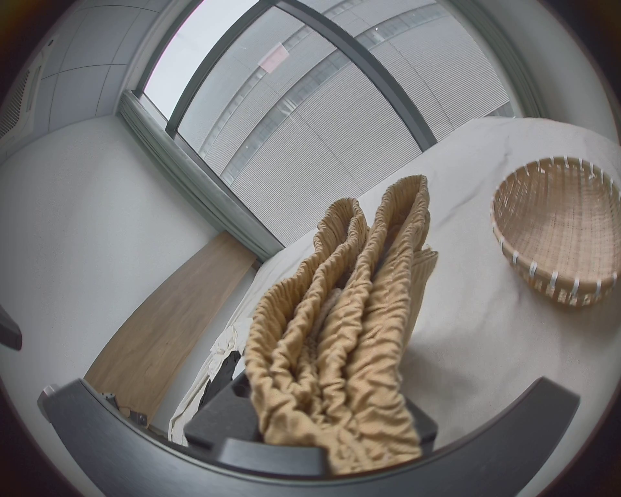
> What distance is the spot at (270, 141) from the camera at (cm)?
108.7cm.
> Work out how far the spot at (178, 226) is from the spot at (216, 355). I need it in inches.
40.8in.
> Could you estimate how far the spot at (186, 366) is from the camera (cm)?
68.9cm.
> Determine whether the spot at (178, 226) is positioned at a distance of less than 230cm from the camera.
Yep.
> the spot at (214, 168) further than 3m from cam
Nope.
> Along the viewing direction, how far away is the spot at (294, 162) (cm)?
114.6cm.
